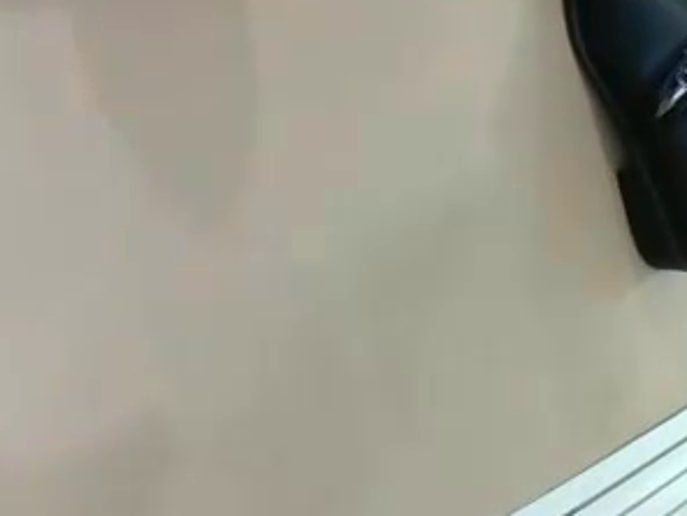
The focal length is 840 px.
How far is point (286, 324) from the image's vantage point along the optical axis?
381 mm

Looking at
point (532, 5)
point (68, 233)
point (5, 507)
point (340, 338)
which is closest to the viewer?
point (5, 507)

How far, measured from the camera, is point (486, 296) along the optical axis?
0.445m

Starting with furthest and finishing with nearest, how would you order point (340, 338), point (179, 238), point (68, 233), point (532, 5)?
point (532, 5) → point (340, 338) → point (179, 238) → point (68, 233)

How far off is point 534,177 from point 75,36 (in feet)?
0.861

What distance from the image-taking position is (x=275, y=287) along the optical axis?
1.245 ft

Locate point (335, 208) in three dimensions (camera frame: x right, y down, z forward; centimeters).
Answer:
(-0.4, -2.4, 39.9)

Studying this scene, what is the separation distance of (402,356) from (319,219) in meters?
0.080

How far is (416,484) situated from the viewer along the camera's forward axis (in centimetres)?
41.2

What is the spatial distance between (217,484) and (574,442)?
224 millimetres

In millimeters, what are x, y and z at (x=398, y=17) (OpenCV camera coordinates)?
(26, -125, 425)

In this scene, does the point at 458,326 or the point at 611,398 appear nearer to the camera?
the point at 458,326

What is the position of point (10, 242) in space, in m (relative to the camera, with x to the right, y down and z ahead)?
(-0.133, -0.008, 0.319)

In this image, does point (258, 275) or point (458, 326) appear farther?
point (458, 326)

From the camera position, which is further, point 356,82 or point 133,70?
point 356,82

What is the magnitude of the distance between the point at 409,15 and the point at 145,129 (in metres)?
0.158

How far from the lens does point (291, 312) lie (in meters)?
0.383

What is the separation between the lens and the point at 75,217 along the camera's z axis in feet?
1.095

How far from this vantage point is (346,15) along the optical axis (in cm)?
40.9

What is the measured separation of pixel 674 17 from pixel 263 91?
24.7cm

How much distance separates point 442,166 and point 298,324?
0.117m

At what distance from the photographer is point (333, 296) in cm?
39.5

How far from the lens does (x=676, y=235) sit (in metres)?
0.483
